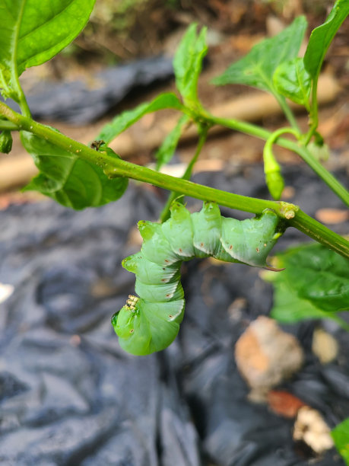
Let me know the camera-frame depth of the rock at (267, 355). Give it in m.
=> Somewhere near 0.369 m.
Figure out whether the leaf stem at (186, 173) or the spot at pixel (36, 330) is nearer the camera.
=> The leaf stem at (186, 173) is closer to the camera.
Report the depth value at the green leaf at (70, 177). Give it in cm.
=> I'd say 20.5 cm.
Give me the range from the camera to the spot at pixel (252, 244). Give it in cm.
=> It's 19.2 cm away.
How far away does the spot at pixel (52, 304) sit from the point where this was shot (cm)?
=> 44.6 cm or so.
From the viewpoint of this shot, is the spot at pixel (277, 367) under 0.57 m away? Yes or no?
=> yes
